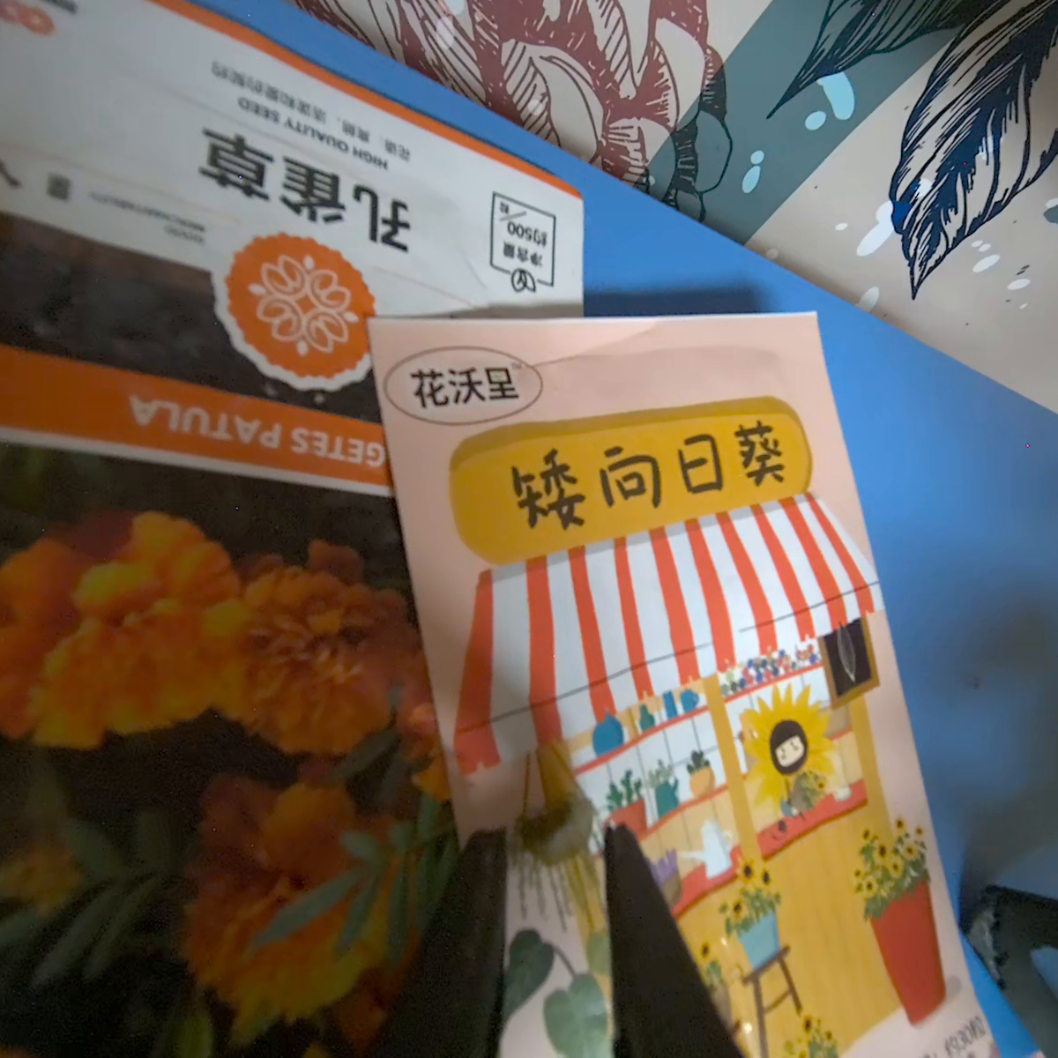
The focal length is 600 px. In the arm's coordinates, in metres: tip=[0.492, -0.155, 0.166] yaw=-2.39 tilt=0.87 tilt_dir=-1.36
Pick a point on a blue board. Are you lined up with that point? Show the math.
Blue board: at (979, 472)
Going straight down, the gripper lands at: (540, 846)
Offset right in the picture ≈ 0.175 m
Offset up in the picture ≈ 0.091 m
Picture right, in the arm's axes = (cos(yaw), sin(yaw)) = (cos(-2.39), sin(-2.39)) = (-0.731, -0.683)
Picture up, in the arm's axes = (-sin(yaw), cos(yaw)) = (0.683, -0.731)
Move = offset right · picture right + offset up · picture up = 0.175 · (-0.731, -0.683) + 0.091 · (0.683, -0.731) = (-0.066, -0.186) m
Goal = tip + move = (0.492, -0.155) + (-0.066, -0.186) = (0.426, -0.341) m
Length of the move = √((-0.066)² + (-0.186)²) = 0.197 m
Lined up (within 0.02 m)? 0.197 ≥ 0.02, so no
